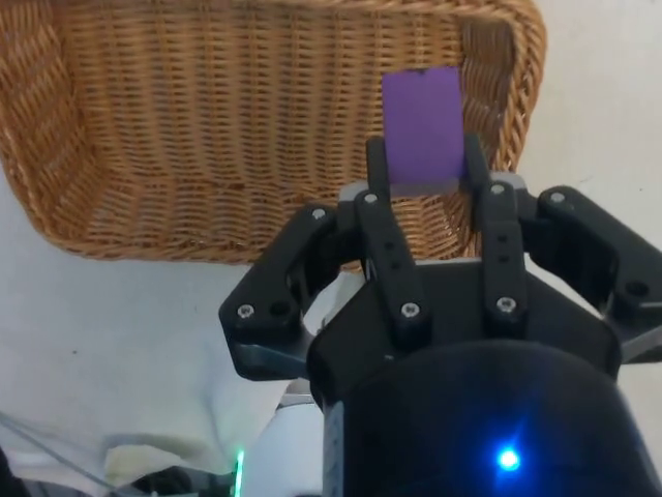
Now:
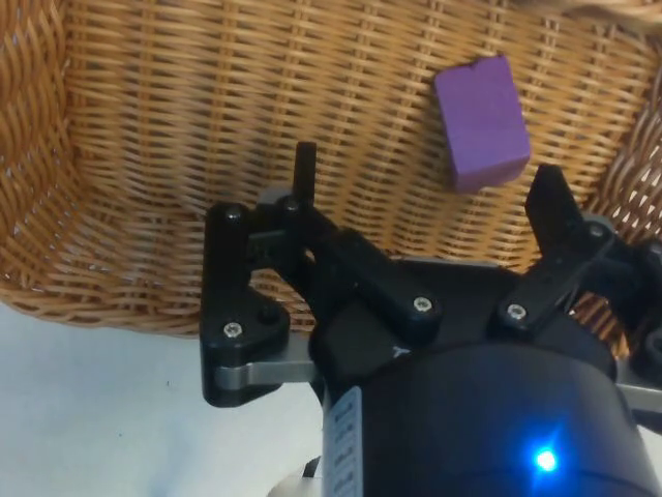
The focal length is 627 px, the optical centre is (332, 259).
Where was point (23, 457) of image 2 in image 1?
[109, 375]
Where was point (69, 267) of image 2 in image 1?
[99, 223]
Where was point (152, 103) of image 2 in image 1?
[131, 108]
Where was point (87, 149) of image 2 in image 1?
[98, 144]
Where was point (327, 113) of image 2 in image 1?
[244, 97]
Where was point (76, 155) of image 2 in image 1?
[93, 149]
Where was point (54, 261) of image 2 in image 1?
[89, 220]
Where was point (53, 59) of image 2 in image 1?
[65, 91]
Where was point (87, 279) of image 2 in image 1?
[111, 229]
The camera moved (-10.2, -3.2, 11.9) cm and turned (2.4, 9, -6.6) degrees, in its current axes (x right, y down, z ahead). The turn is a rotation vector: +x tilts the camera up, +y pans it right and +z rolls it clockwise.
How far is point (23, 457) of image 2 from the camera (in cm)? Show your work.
In image 1: (109, 375)
Lens distortion: small
Without the rotation = (109, 375) rotated by (-2.4, -9, 6.6) degrees = (-27, 377)
Shift in y = 377 - 457 = -80 px
Pixels from centre = 377 - 259 = 118 px
Depth = (focal length * move down - pixels from centre * move ahead) / shift = (627 * (-3.2) - 118 * 11.9) / (-80) = (-2006.4 - 1404.2) / (-80) = -3410.6 / (-80) = 42.6 cm
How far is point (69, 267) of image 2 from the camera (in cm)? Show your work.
In image 1: (99, 223)
Lens distortion: small
Without the rotation = (99, 223) rotated by (-2.4, -9, 6.6) degrees = (-15, 213)
Shift in x = -15 - 69 = -84 px
Pixels from centre = -15 - 332 = -347 px
Depth = (focal length * move right - pixels from centre * move ahead) / shift = (627 * (-10.2) - (-347) * 11.9) / (-84) = (-6395.4 - (-4129.3)) / (-84) = -2266.1 / (-84) = 27.0 cm
